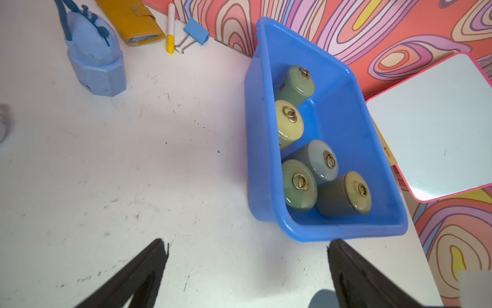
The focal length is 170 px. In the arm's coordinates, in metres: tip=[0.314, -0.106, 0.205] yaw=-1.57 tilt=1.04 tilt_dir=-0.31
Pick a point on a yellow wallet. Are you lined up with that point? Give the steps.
Yellow wallet: pixel (132, 18)
Where the gripper would land if it went straight down: (183, 249)
Offset right in the picture ≈ -0.159 m
Offset up in the picture ≈ 0.357 m
Picture right, in the arm's axes = (cos(yaw), sin(yaw)) = (cos(-1.57), sin(-1.57)) = (0.001, -1.000)
Picture up, in the arm's axes = (-sin(yaw), cos(yaw)) = (1.000, 0.001)
Move = offset right · picture right + offset up · picture up = -0.159 · (0.001, -1.000) + 0.357 · (1.000, 0.001) = (0.357, 0.159) m
New position = tip + move = (0.314, -0.106) + (0.357, 0.159) = (0.671, 0.053) m
Length of the move = √(0.357² + 0.159²) = 0.391 m
Lined up (within 0.02 m)? 0.391 ≥ 0.02, so no
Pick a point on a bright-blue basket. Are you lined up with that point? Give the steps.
Bright-blue basket: pixel (250, 133)
Where the gripper would land if it went straight down: (183, 249)
Offset right in the picture ≈ 0.089 m
Offset up in the picture ≈ 0.190 m
Picture right, in the arm's axes = (cos(yaw), sin(yaw)) = (cos(-1.57), sin(-1.57)) = (0.001, -1.000)
Picture up, in the arm's axes = (-sin(yaw), cos(yaw)) = (1.000, 0.001)
Move = offset right · picture right + offset up · picture up = 0.089 · (0.001, -1.000) + 0.190 · (1.000, 0.001) = (0.190, -0.089) m
New position = tip + move = (0.314, -0.106) + (0.190, -0.089) = (0.504, -0.195) m
Length of the move = √(0.190² + (-0.089)²) = 0.210 m
Lined up (within 0.02 m)? 0.210 ≥ 0.02, so no
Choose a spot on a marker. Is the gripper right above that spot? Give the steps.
Marker: pixel (170, 26)
Where the gripper would land if it went straight down: (183, 249)
Offset right in the picture ≈ -0.099 m
Offset up in the picture ≈ 0.397 m
Picture right, in the arm's axes = (cos(yaw), sin(yaw)) = (cos(-1.57), sin(-1.57)) = (0.001, -1.000)
Picture up, in the arm's axes = (-sin(yaw), cos(yaw)) = (1.000, 0.001)
Move = offset right · picture right + offset up · picture up = -0.099 · (0.001, -1.000) + 0.397 · (1.000, 0.001) = (0.397, 0.099) m
New position = tip + move = (0.314, -0.106) + (0.397, 0.099) = (0.711, -0.007) m
Length of the move = √(0.397² + 0.099²) = 0.409 m
Lined up (within 0.02 m)? 0.409 ≥ 0.02, so no
